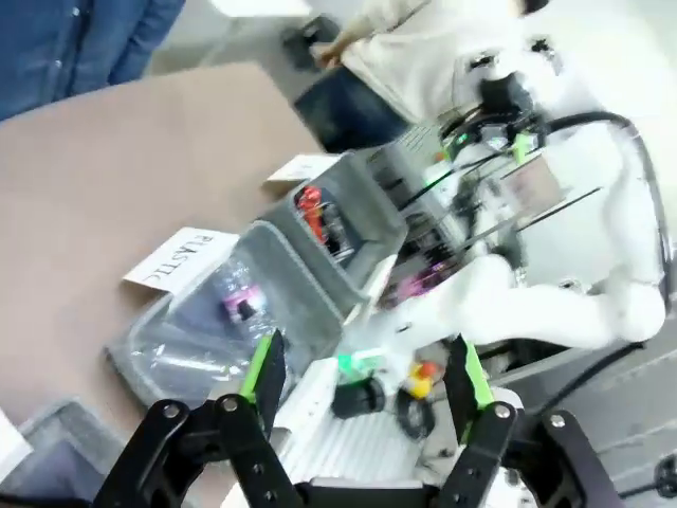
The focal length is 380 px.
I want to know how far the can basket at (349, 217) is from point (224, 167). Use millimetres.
339 millimetres
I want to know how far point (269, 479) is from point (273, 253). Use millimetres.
536 millimetres
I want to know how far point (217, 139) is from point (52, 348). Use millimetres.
517 millimetres
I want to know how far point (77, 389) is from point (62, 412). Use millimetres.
54 millimetres
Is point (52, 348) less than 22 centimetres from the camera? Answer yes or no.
no
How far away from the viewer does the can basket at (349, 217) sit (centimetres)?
91.7 centimetres
